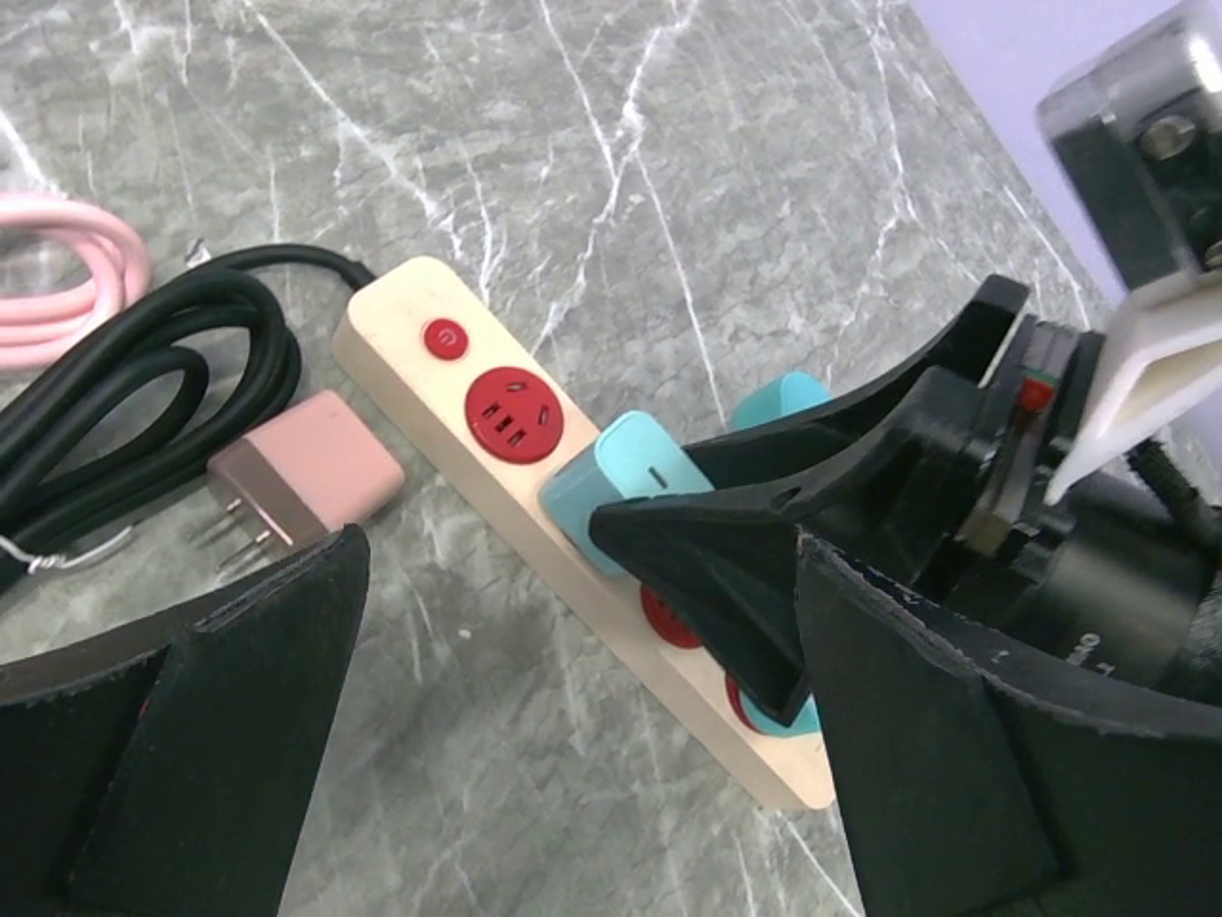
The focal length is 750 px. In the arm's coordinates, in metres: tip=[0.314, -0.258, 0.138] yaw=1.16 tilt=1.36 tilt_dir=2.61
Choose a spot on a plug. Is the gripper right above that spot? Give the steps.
Plug: pixel (312, 472)
Spot straight below the gripper: (415, 656)
Offset right in the picture: about -0.045 m
Offset up in the picture: about 0.045 m
Picture right, in the arm's axes = (cos(yaw), sin(yaw)) = (cos(1.16), sin(1.16)) = (0.399, 0.917)
Picture up, in the arm's axes = (-sin(yaw), cos(yaw)) = (-0.917, 0.399)
Move = offset right * picture right + offset up * picture up = -0.045 * (0.399, 0.917) + 0.045 * (-0.917, 0.399) = (-0.059, -0.023) m
New position = tip + move = (0.314, -0.258) + (-0.059, -0.023) = (0.255, -0.281) m
Distance to move = sqrt((-0.059)^2 + (-0.023)^2) = 0.063 m
Lined up (within 0.02 m)? 0.063 >= 0.02, so no
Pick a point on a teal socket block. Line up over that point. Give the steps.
Teal socket block: pixel (791, 392)
Spot straight below the gripper: (415, 656)
Offset right in the picture: about 0.117 m
Offset up in the picture: about 0.102 m
Picture right, in the arm's axes = (cos(yaw), sin(yaw)) = (cos(1.16), sin(1.16)) = (0.399, 0.917)
Picture up, in the arm's axes = (-sin(yaw), cos(yaw)) = (-0.917, 0.399)
Move = offset right * picture right + offset up * picture up = 0.117 * (0.399, 0.917) + 0.102 * (-0.917, 0.399) = (-0.047, 0.148) m
New position = tip + move = (0.314, -0.258) + (-0.047, 0.148) = (0.267, -0.110) m
Distance to move = sqrt((-0.047)^2 + 0.148^2) = 0.155 m
Lined up before the move (within 0.02 m)? 0.155 >= 0.02, so no
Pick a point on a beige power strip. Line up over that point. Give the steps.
Beige power strip: pixel (417, 373)
Spot straight below the gripper: (415, 656)
Offset right in the picture: about -0.018 m
Offset up in the picture: about 0.087 m
Picture right, in the arm's axes = (cos(yaw), sin(yaw)) = (cos(1.16), sin(1.16)) = (0.399, 0.917)
Picture up, in the arm's axes = (-sin(yaw), cos(yaw)) = (-0.917, 0.399)
Move = offset right * picture right + offset up * picture up = -0.018 * (0.399, 0.917) + 0.087 * (-0.917, 0.399) = (-0.087, 0.018) m
New position = tip + move = (0.314, -0.258) + (-0.087, 0.018) = (0.227, -0.240) m
Distance to move = sqrt((-0.087)^2 + 0.018^2) = 0.089 m
Lined up before the move (within 0.02 m)? 0.089 >= 0.02, so no
